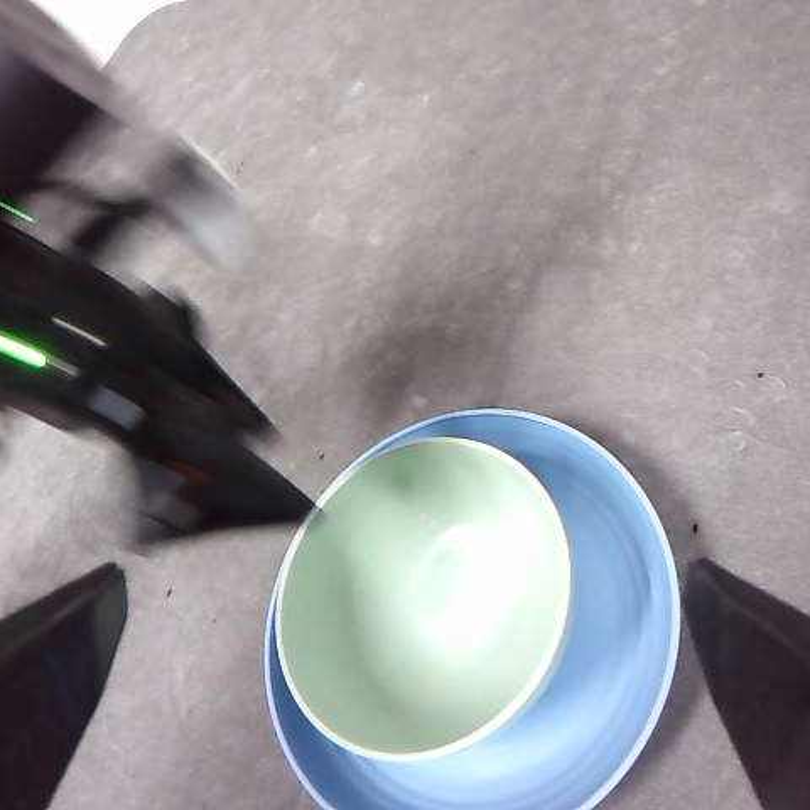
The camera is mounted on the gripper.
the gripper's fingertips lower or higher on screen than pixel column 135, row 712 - higher
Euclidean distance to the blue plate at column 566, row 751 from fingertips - 23 centimeters
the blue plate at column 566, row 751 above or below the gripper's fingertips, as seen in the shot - below
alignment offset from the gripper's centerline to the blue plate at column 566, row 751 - right: 6 centimeters, down: 17 centimeters
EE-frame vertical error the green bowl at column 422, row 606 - down: 16 centimeters
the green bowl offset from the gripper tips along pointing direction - 21 centimeters
